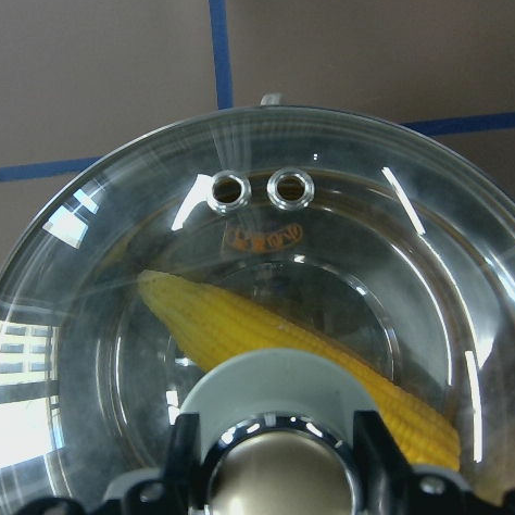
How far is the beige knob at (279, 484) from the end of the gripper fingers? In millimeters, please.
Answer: 30 millimeters, roughly.
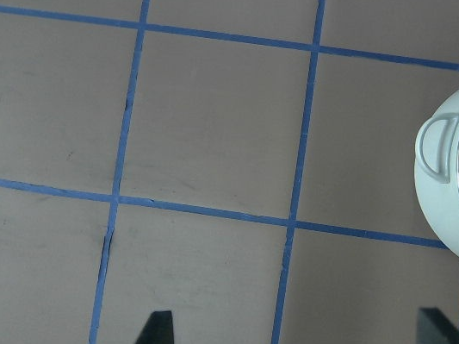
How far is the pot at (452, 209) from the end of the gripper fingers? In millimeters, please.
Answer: 318 millimeters, roughly.
